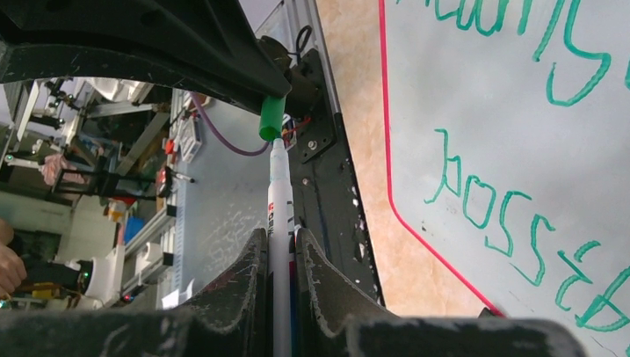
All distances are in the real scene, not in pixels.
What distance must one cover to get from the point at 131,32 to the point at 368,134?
0.383 meters

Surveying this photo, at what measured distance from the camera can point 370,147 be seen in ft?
1.594

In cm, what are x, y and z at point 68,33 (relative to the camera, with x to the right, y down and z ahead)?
(-8.5, -5.0, 12.7)

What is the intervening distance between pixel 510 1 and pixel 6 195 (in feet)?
18.834

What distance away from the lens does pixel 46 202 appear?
4653 mm

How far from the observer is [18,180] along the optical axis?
14.681 feet

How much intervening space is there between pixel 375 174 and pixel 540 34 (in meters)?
0.296

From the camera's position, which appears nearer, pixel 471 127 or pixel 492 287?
pixel 471 127

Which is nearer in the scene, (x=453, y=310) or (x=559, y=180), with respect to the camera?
(x=559, y=180)

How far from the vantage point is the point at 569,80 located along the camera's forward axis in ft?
0.573

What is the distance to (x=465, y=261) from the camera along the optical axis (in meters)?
0.305

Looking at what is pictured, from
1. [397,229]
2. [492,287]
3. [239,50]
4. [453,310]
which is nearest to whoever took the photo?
[239,50]

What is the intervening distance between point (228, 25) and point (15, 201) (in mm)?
5638

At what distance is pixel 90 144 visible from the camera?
351.6cm

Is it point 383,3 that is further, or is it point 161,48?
point 383,3

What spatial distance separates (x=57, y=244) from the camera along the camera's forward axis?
4631 millimetres

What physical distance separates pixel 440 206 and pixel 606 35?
173 mm

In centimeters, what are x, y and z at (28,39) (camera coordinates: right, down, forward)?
(-9.2, -4.5, 11.6)

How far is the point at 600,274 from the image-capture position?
198 mm

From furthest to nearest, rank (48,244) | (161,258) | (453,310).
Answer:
(48,244) → (161,258) → (453,310)

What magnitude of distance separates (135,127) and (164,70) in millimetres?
3917

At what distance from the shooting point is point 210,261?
2.268ft

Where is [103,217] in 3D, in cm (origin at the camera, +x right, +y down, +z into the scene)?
(-242.9, 44.9, 421.2)
